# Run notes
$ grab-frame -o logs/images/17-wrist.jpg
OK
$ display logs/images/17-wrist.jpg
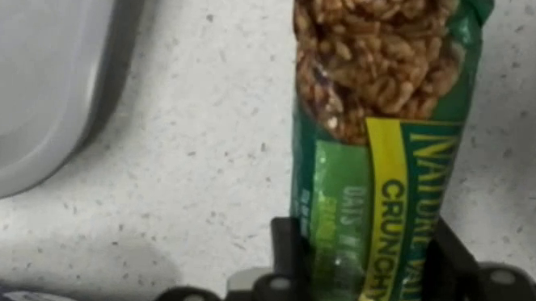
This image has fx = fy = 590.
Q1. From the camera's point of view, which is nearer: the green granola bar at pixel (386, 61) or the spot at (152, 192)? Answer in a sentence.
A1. Of the green granola bar at pixel (386, 61) and the spot at (152, 192), nearest the camera position is the green granola bar at pixel (386, 61).

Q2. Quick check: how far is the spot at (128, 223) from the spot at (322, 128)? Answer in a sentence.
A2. In the real scene, the spot at (128, 223) and the spot at (322, 128) are separated by 11.9 cm, point to point.

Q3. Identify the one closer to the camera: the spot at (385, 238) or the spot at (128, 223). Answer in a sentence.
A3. In the depth comparison of the spot at (385, 238) and the spot at (128, 223), the closer one is the spot at (385, 238).

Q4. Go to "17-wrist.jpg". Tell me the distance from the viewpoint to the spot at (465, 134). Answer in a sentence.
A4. The spot at (465, 134) sits 20.7 cm from the camera.

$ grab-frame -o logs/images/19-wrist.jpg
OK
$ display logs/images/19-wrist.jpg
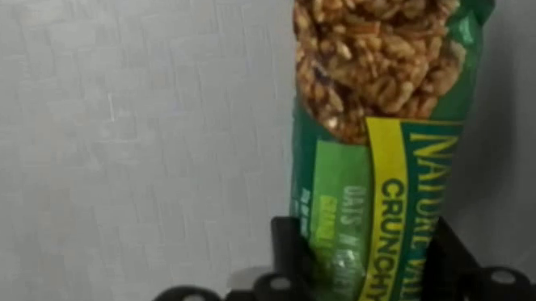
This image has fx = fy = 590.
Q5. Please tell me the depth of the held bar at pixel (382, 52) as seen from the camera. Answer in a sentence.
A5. The estimated depth of the held bar at pixel (382, 52) from the camera is 12.8 cm.

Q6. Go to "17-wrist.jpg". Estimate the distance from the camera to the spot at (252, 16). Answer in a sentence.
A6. From where the picture was taken, the spot at (252, 16) is about 19.8 cm away.

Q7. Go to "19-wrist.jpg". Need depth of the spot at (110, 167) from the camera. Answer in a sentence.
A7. The spot at (110, 167) appears at a camera distance of 21.0 cm.

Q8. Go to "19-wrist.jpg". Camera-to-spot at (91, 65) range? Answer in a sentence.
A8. From where the picture was taken, the spot at (91, 65) is about 20.0 cm away.

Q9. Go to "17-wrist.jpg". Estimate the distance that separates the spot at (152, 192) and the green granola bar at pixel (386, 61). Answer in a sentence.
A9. A straight line from the spot at (152, 192) to the green granola bar at pixel (386, 61) would be 12.3 cm long.

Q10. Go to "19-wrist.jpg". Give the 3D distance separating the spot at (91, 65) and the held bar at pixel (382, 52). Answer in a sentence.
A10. Measured in 3D, the distance from the spot at (91, 65) to the held bar at pixel (382, 52) is 11.1 cm.

